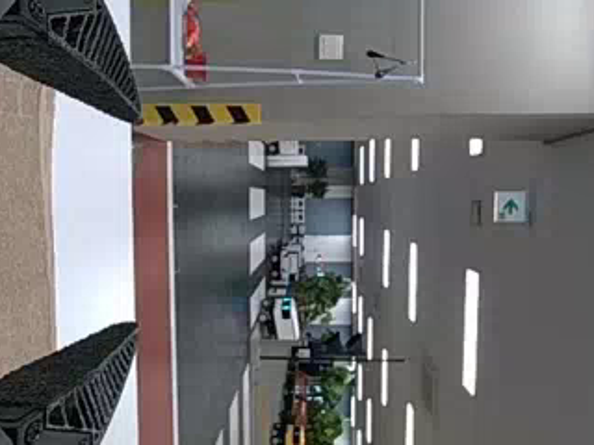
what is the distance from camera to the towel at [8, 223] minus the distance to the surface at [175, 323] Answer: Approximately -2.82 m
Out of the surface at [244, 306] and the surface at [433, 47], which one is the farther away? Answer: The surface at [244, 306]
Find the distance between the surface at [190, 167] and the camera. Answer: Approximately 3.58 m
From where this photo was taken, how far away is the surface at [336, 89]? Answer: Approximately 2.02 m
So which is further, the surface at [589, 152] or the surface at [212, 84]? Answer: The surface at [589, 152]
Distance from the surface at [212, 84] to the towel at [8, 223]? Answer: Approximately 1.77 m
